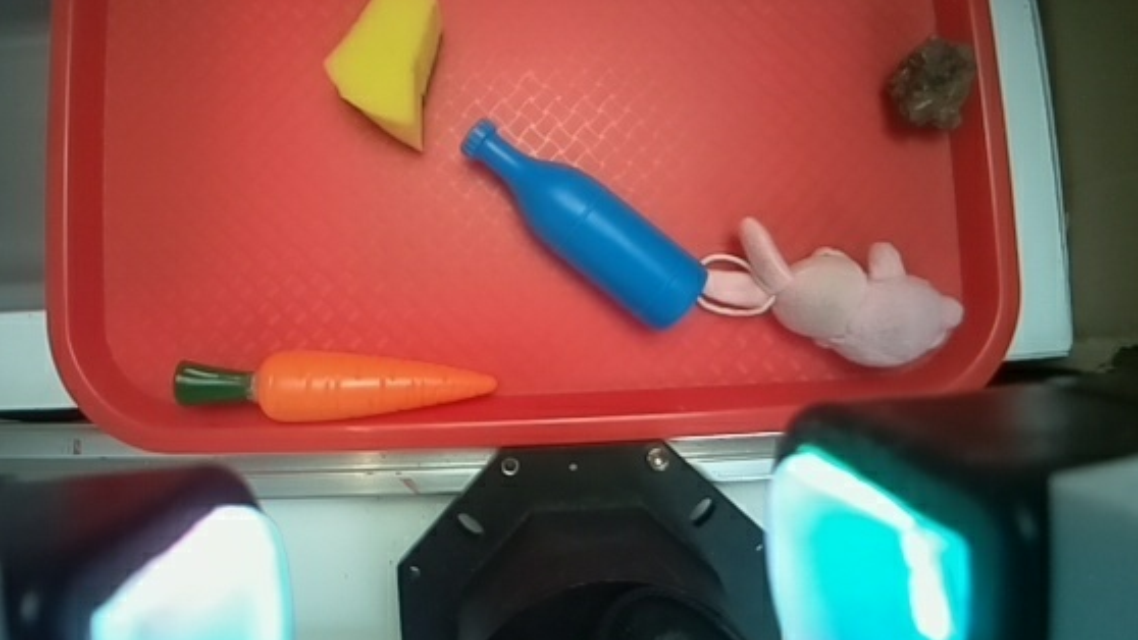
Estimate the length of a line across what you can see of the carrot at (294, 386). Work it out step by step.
Actual size ≈ 12.2 cm
Edge pixels: (174, 386), (494, 386)
Size in the image = 494 − 174 = 320 px
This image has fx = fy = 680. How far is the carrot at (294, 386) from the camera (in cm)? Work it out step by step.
Depth = focal length × actual size ÷ size in the image = 680 × 12.2 ÷ 320 = 25.9 cm
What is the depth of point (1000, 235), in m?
0.276
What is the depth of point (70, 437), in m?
0.268
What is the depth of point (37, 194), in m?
0.279
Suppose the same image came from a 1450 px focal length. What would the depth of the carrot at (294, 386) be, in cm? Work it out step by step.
Depth = focal length × actual size ÷ size in the image = 1450 × 12.2 ÷ 320 = 55.3 cm
